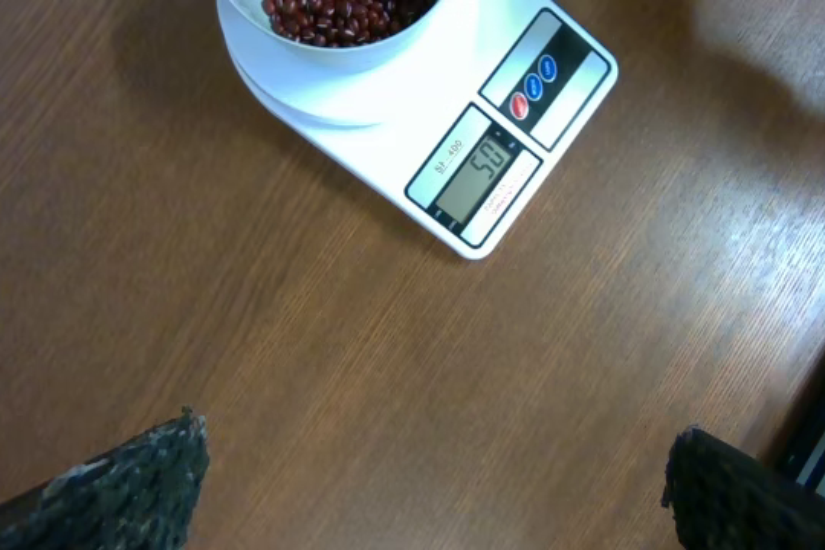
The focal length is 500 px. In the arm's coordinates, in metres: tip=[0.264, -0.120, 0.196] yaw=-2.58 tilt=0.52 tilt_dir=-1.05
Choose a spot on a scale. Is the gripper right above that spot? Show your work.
Scale: pixel (449, 124)
Where the gripper would land: (435, 351)
Offset right in the picture ≈ 0.007 m
Offset up in the picture ≈ 0.134 m
Picture right, in the arm's axes = (cos(yaw), sin(yaw)) = (cos(-2.58), sin(-2.58)) = (-0.846, -0.533)
Picture up, in the arm's axes = (-sin(yaw), cos(yaw)) = (0.533, -0.846)
Move = offset right × picture right + offset up × picture up = 0.007 × (-0.846, -0.533) + 0.134 × (0.533, -0.846) = (0.066, -0.117) m
Goal = tip + move = (0.264, -0.120) + (0.066, -0.117) = (0.330, -0.237) m
Distance to move = √(0.066² + (-0.117)²) = 0.134 m
Lined up (within 0.02 m)? 0.134 ≥ 0.02, so no
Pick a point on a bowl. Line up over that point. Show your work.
Bowl: pixel (358, 58)
Where the gripper would land: (435, 351)
Offset right in the picture ≈ -0.039 m
Offset up in the picture ≈ 0.148 m
Picture right, in the arm's axes = (cos(yaw), sin(yaw)) = (cos(-2.58), sin(-2.58)) = (-0.846, -0.533)
Picture up, in the arm's axes = (-sin(yaw), cos(yaw)) = (0.533, -0.846)
Move = offset right × picture right + offset up × picture up = -0.039 × (-0.846, -0.533) + 0.148 × (0.533, -0.846) = (0.112, -0.104) m
Goal = tip + move = (0.264, -0.120) + (0.112, -0.104) = (0.376, -0.224) m
Distance to move = √(0.112² + (-0.104)²) = 0.153 m
Lined up already (within 0.02 m)? 0.153 ≥ 0.02, so no
